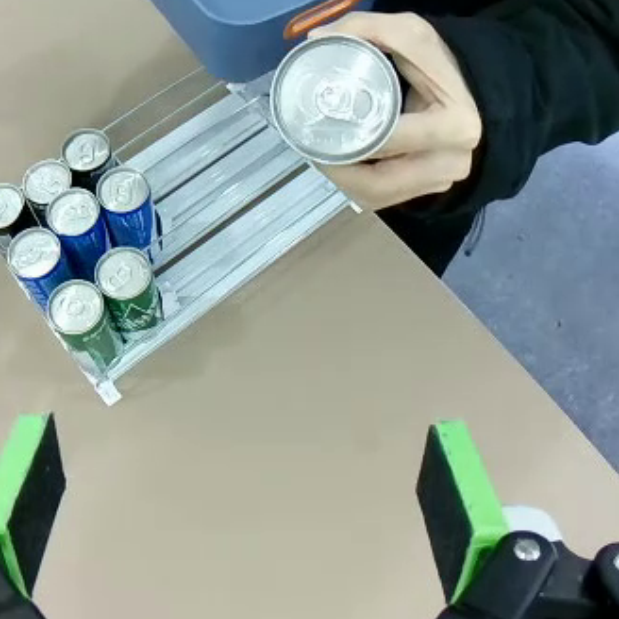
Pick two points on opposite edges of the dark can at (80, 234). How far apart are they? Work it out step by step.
Physical span ≈ 4.3 cm
Opposite edges: (63, 244), (102, 222)
Apparent span = √((102 − 63)² + (244 − 222)²) = 45 px
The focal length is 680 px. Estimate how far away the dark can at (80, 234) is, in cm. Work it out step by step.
Depth = focal length × physical span / apparent span = 680 × 4.3 / 45 = 65.0 cm
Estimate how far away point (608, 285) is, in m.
1.72
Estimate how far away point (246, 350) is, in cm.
72.1
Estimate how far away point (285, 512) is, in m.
0.65
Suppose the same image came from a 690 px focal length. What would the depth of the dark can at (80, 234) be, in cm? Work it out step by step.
Depth = focal length × physical span / apparent span = 690 × 4.3 / 45 = 65.9 cm
